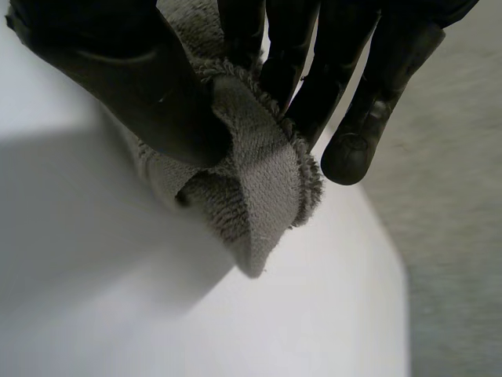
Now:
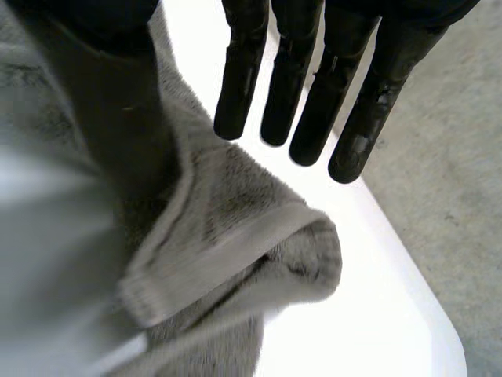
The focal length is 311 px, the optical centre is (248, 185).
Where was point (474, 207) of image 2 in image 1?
[424, 133]
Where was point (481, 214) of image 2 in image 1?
[431, 140]
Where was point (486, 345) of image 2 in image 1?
[426, 271]
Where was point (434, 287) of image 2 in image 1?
[381, 218]
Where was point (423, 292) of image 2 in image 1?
[370, 220]
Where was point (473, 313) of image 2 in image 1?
[416, 242]
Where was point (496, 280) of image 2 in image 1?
[440, 208]
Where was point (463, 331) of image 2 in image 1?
[407, 259]
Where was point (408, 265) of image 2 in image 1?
[356, 194]
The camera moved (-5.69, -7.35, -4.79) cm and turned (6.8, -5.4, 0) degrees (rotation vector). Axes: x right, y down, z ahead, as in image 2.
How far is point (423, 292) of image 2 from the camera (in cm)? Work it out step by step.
In image 1: (370, 220)
Lens distortion: small
Corrected for the turn = (370, 220) rotated by (-6.8, 5.4, 0) degrees = (408, 260)
Shift in y = 260 - 292 = -32 px
Pixels from centre = 260 - 185 = 75 px
Depth = (focal length · move down - pixels from centre · move ahead) / shift = (311 · (-7.35) - 75 · (-4.79)) / (-32) = (-2285.85 - (-359.25)) / (-32) = -1926.6 / (-32) = 60.2 cm
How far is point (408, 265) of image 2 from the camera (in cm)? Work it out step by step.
In image 1: (356, 194)
Lens distortion: small
Corrected for the turn = (356, 194) rotated by (-6.8, 5.4, 0) degrees = (391, 232)
Shift in y = 232 - 265 = -33 px
Pixels from centre = 232 - 185 = 47 px
Depth = (focal length · move down - pixels from centre · move ahead) / shift = (311 · (-7.35) - 47 · (-4.79)) / (-33) = (-2285.85 - (-225.13)) / (-33) = -2060.72 / (-33) = 62.4 cm
